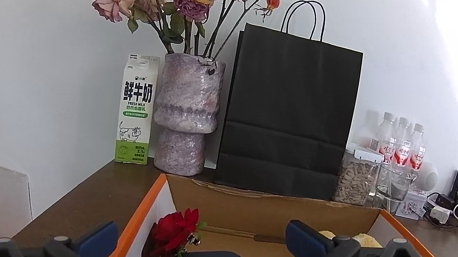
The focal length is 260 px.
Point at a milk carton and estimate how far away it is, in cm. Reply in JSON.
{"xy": [140, 72], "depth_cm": 51.5}
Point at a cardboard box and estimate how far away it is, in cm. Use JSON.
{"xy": [246, 223], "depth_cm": 34.7}
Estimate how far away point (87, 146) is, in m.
0.670
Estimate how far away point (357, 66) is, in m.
0.443
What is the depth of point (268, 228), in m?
0.347
